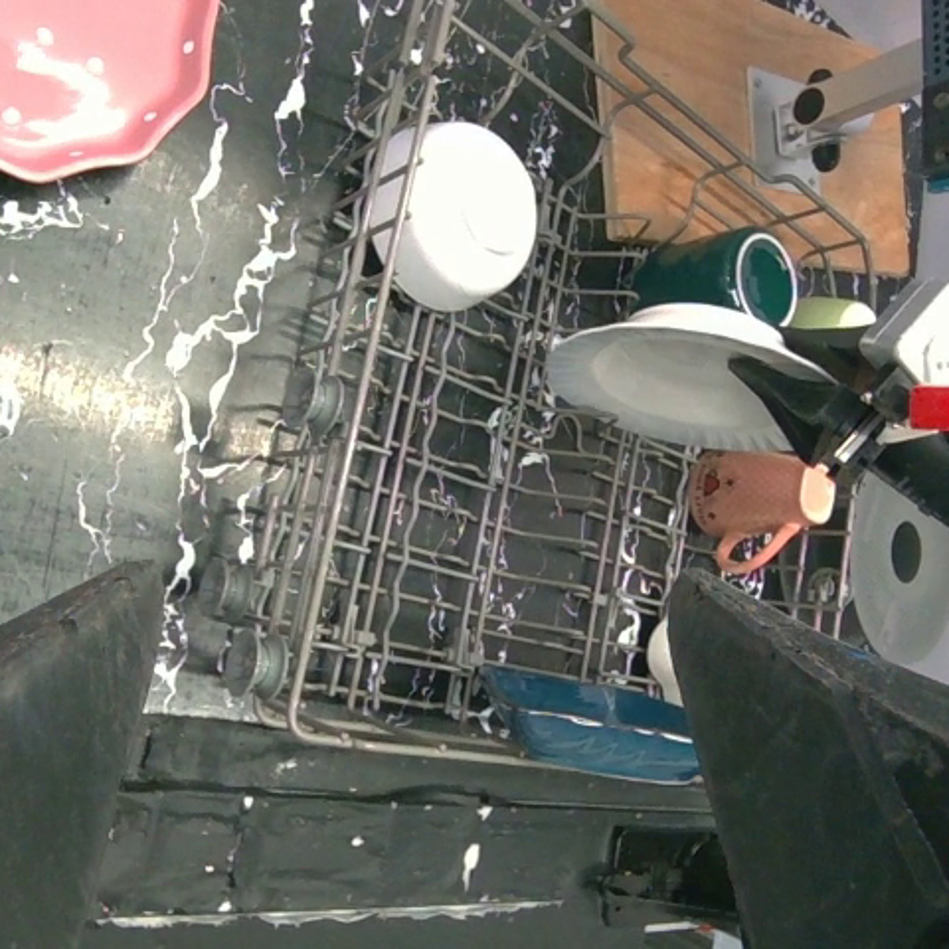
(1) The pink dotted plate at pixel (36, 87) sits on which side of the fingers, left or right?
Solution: That's left.
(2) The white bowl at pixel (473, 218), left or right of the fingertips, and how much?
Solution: Looks like 2.9 centimeters to the right.
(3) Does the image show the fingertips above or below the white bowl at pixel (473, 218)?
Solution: In the image, the fingertips are below the white bowl at pixel (473, 218).
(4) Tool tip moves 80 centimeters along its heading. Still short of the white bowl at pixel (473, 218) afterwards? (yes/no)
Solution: No
